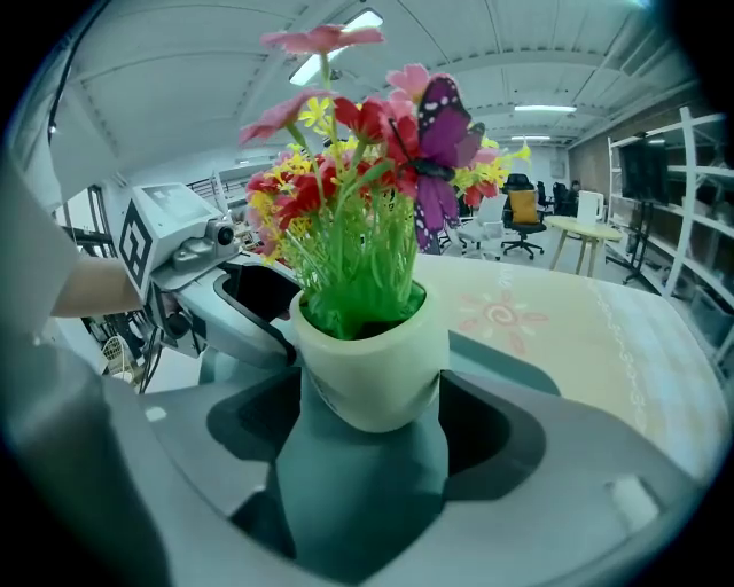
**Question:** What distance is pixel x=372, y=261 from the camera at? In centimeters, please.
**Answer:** 8.1 centimeters.

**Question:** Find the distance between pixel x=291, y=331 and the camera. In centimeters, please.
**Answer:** 22.8 centimeters.

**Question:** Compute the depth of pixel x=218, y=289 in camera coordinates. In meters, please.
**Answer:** 0.109 meters.

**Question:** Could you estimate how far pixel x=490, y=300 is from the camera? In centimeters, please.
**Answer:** 20.5 centimeters.

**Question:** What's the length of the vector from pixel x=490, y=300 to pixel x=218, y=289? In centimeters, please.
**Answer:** 29.6 centimeters.

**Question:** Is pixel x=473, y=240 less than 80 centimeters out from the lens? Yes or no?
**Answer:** No.

